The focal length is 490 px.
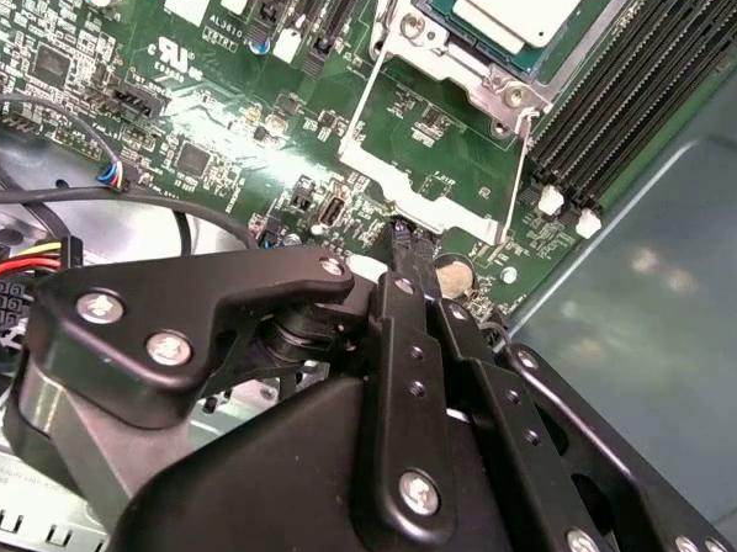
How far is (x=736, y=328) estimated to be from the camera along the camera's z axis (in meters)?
0.144

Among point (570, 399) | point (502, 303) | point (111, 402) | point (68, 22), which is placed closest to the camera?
point (111, 402)

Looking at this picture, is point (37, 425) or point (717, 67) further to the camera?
point (717, 67)

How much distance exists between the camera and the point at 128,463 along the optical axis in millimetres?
63

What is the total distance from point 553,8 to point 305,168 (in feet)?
0.349

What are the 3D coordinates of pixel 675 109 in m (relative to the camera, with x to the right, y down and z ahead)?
(0.119, -0.065, 0.188)

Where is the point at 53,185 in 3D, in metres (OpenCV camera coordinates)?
(-0.140, -0.040, 0.213)

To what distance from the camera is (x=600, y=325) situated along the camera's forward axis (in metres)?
0.192

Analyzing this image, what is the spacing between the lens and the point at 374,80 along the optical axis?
0.590 feet

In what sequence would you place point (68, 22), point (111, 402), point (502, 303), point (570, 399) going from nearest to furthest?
point (111, 402) → point (570, 399) → point (68, 22) → point (502, 303)

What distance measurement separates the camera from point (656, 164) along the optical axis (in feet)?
0.655

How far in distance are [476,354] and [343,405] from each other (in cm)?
4.4

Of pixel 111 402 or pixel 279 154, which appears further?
pixel 279 154

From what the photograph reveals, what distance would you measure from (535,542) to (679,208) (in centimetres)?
16.0

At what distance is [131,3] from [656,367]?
219 mm

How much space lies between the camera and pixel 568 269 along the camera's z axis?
22.1 cm

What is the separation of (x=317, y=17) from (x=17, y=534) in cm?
22.6

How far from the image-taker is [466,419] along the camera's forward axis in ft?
0.318

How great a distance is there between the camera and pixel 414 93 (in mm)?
186

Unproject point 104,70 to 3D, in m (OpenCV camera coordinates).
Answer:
(-0.098, -0.076, 0.177)

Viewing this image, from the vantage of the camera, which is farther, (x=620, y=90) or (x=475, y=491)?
(x=620, y=90)

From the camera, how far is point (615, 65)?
18.1 centimetres

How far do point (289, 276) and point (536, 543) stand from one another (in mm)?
66
